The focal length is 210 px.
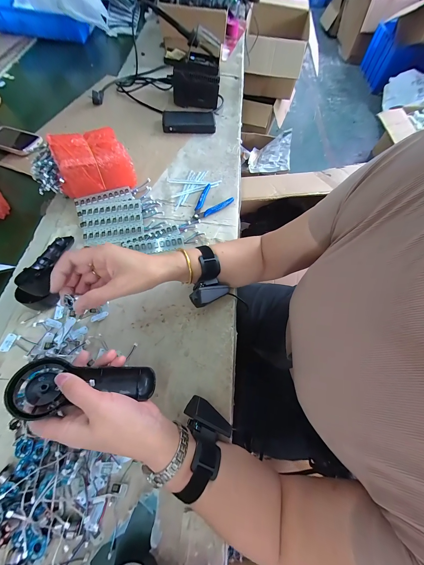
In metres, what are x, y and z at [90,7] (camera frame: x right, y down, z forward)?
(-0.459, -1.036, 0.790)

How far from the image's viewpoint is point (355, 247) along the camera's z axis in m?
0.230

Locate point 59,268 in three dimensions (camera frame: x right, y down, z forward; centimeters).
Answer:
(-19.2, -1.7, 26.2)

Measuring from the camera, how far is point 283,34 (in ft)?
4.175

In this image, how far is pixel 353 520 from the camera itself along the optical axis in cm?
18.9

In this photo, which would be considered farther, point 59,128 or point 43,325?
point 59,128

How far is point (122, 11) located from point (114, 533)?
175.0 centimetres

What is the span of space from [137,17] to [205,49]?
77.8 centimetres

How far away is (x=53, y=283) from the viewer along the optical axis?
0.856ft

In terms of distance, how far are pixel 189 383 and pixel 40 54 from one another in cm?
152.1

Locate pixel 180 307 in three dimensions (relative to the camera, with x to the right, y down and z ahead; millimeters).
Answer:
(-62, 48, 401)

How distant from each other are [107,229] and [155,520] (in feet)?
1.623

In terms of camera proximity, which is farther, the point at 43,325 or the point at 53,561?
the point at 43,325

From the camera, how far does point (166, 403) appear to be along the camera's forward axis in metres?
0.336

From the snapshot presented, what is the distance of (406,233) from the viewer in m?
0.188

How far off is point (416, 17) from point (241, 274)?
271.7 cm

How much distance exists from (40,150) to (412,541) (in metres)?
0.731

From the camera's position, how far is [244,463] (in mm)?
276

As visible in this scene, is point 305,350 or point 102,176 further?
point 102,176

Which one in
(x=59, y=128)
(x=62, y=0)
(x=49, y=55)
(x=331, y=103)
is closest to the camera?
(x=59, y=128)

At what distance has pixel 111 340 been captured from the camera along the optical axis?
36.5 centimetres

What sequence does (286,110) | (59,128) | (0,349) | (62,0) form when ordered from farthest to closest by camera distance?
(286,110)
(62,0)
(59,128)
(0,349)

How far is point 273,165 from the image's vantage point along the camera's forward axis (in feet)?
3.831
